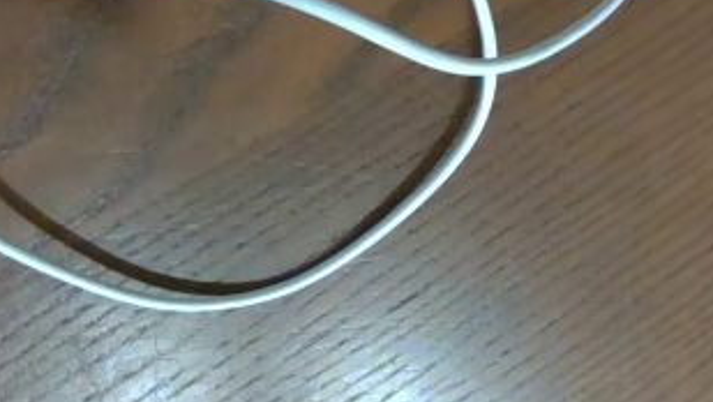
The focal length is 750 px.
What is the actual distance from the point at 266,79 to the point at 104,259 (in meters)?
0.05

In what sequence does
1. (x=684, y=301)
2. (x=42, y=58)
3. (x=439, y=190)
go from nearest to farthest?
(x=42, y=58), (x=439, y=190), (x=684, y=301)

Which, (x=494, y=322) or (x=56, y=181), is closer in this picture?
(x=56, y=181)

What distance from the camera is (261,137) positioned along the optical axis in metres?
0.16

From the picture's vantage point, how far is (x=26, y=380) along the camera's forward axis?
0.17 metres

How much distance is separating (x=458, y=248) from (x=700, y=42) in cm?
7.5

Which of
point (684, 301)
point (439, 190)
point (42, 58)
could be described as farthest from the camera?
point (684, 301)

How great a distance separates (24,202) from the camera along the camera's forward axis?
0.16 metres

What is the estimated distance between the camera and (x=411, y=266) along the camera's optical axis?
0.590 feet

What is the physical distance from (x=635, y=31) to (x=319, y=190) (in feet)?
0.27

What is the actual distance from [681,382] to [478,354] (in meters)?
0.07

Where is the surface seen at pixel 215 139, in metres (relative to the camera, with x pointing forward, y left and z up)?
(0.163, 0.029, 0.013)

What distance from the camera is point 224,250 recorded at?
17.1 centimetres

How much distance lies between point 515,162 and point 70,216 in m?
0.10

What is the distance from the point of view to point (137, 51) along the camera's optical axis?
0.15 metres

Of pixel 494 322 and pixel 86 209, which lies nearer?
pixel 86 209

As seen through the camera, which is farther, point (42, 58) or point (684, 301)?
point (684, 301)

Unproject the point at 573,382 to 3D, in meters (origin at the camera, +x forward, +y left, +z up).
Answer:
(0.200, -0.060, -0.050)

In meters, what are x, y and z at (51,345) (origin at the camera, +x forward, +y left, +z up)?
(0.172, 0.067, -0.032)

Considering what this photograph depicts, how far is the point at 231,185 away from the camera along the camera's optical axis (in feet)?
0.55

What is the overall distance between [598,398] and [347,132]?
0.11 meters

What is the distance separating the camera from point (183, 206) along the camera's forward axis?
0.545ft

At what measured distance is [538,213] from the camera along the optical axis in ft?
0.59
